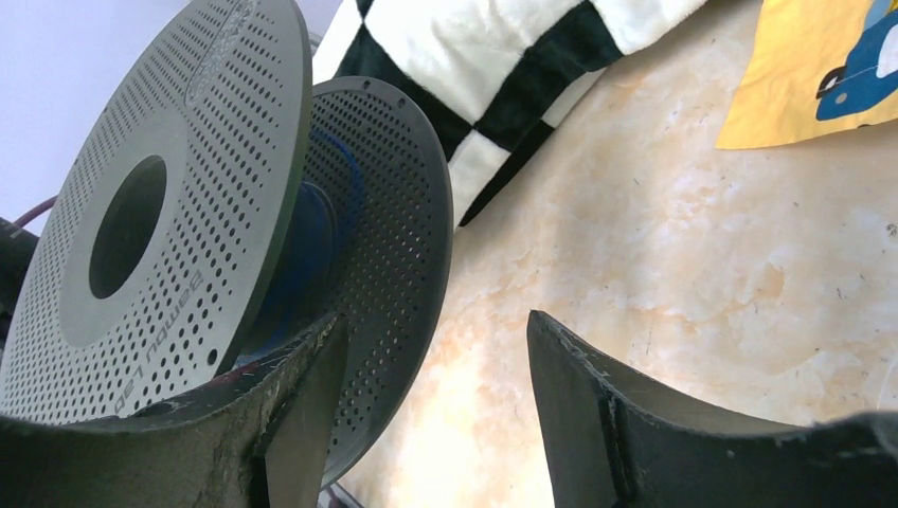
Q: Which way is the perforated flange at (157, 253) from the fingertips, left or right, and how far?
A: Left 8 cm
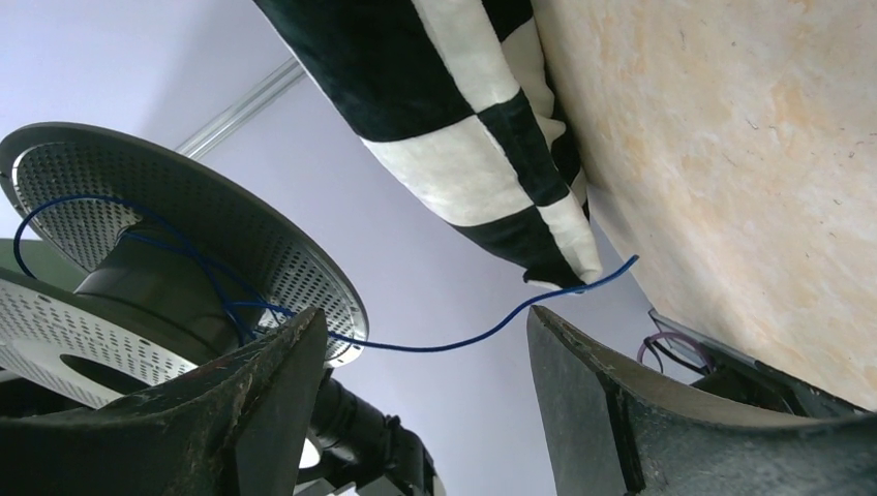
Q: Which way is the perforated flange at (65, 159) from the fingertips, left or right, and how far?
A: Left 16 cm
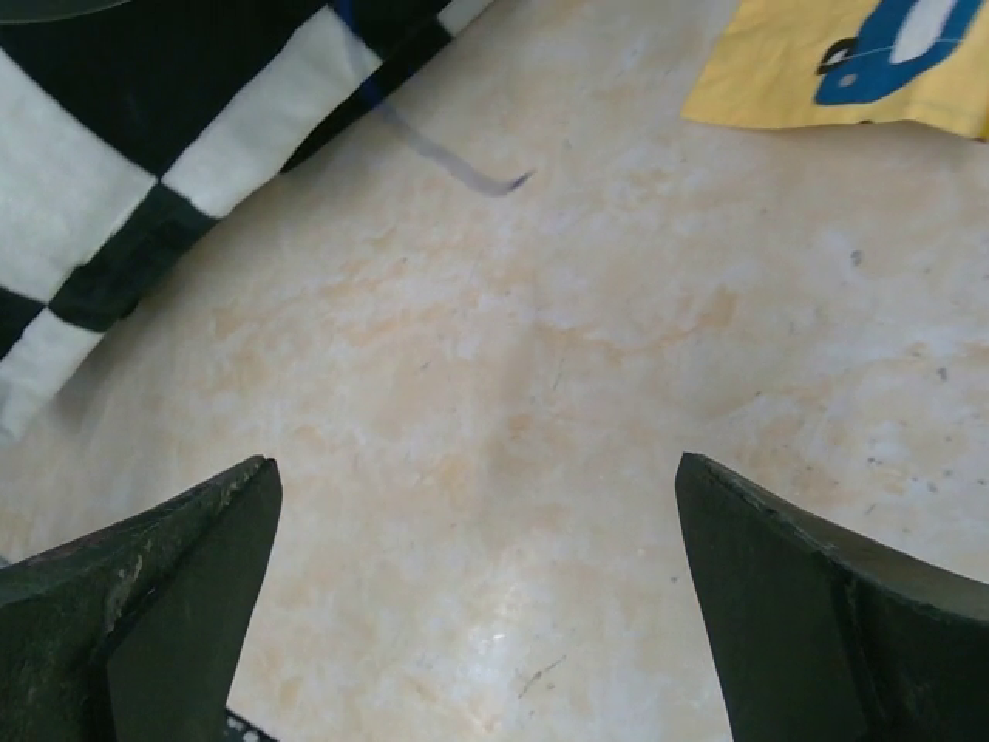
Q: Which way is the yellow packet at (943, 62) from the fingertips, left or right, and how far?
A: Right 15 cm
